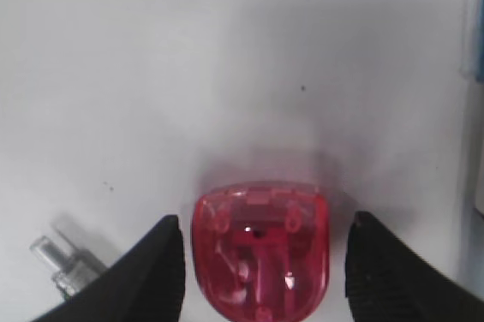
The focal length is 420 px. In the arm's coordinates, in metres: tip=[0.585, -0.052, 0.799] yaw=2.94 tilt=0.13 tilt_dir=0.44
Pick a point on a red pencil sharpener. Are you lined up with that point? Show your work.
Red pencil sharpener: at (261, 263)
Spot straight below the gripper: (262, 225)
Offset right in the picture ≈ 0.000 m
Offset up in the picture ≈ -0.002 m
Picture right, in the arm's axes = (cos(yaw), sin(yaw)) = (cos(2.94), sin(2.94)) = (-0.980, 0.200)
Picture up, in the arm's axes = (-sin(yaw), cos(yaw)) = (-0.200, -0.980)
Move = offset right × picture right + offset up × picture up = 0.000 × (-0.980, 0.200) + (-0.002) × (-0.200, -0.980) = (0.000, 0.002) m
Target = tip + move = (0.585, -0.052) + (0.000, 0.002) = (0.585, -0.050) m
Length of the move = √(0.000² + 0.002²) = 0.002 m
Lined up (within 0.02 m)? 0.002 < 0.02, so yes
